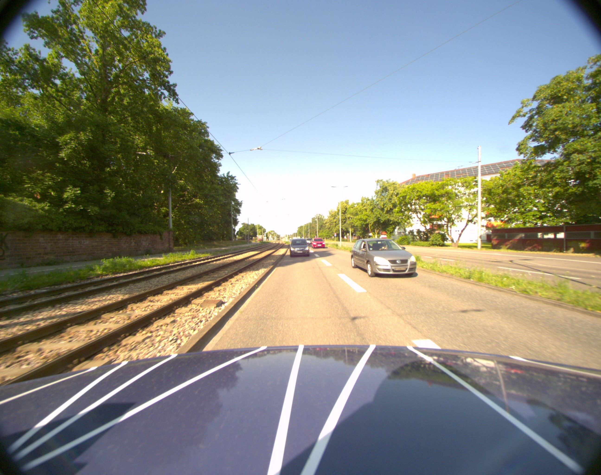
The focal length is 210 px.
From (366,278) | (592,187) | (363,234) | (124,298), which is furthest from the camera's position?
(363,234)

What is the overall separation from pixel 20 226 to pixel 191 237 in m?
25.3

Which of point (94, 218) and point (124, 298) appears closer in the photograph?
point (124, 298)

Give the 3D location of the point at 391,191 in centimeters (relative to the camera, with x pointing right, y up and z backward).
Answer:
(1705, 907, -3986)

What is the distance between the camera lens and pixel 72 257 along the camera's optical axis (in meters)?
13.3

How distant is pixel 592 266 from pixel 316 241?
26.0 meters

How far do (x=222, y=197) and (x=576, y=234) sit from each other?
35.2 m

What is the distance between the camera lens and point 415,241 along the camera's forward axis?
35013 mm

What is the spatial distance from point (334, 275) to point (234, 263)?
7144 mm

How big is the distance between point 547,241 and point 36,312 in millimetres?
29805

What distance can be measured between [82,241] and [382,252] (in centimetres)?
1857

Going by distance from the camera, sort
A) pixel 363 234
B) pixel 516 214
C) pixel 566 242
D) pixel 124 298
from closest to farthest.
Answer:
pixel 124 298 < pixel 566 242 < pixel 516 214 < pixel 363 234

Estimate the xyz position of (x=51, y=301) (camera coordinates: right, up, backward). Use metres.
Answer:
(-7.22, -1.78, -6.10)

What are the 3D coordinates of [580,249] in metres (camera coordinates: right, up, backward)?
(20.87, -0.69, -15.79)

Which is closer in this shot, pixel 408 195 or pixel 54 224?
pixel 54 224

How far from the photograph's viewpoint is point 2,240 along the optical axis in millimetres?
10229

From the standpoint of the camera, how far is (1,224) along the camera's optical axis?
9.85 m

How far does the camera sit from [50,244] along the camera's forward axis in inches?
479

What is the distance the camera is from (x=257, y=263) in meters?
13.2

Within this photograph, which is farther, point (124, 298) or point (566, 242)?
point (566, 242)

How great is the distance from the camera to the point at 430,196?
2860cm

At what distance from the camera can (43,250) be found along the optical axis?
1187cm

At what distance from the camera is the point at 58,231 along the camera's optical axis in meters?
12.4
